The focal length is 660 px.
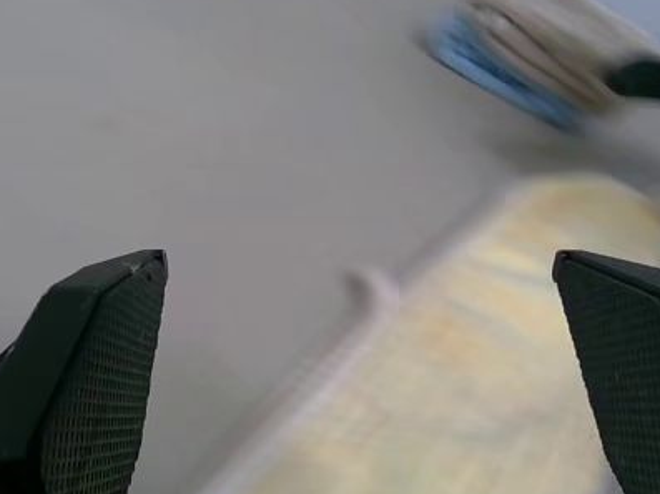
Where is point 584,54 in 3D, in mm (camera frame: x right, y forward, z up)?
(196, 509, 149)

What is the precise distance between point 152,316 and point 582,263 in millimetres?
65

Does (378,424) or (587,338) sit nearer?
(587,338)

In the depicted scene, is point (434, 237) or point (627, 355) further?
point (434, 237)

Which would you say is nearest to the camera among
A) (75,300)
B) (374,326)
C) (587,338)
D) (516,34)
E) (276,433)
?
(75,300)

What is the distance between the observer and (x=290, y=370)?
26.4 centimetres

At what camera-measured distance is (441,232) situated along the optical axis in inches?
14.89

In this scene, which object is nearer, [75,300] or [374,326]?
[75,300]

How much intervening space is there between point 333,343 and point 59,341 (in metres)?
0.22

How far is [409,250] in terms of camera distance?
0.35 m

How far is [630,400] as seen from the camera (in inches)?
3.33

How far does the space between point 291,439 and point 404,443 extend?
4.6 centimetres

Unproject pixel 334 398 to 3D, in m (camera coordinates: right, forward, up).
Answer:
(0.002, 0.262, -0.060)

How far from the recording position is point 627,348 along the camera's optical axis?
0.09 m

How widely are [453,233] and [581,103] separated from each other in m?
0.22

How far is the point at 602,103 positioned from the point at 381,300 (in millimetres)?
301

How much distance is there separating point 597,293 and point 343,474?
0.17 m

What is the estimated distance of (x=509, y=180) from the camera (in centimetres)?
45.8

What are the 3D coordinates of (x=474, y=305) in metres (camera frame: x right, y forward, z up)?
(0.073, 0.337, -0.029)

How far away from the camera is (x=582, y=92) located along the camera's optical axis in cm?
51.4

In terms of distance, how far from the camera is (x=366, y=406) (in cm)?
26.4

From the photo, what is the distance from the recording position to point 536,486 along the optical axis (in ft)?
0.86

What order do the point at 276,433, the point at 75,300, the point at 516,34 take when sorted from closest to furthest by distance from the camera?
the point at 75,300 < the point at 276,433 < the point at 516,34
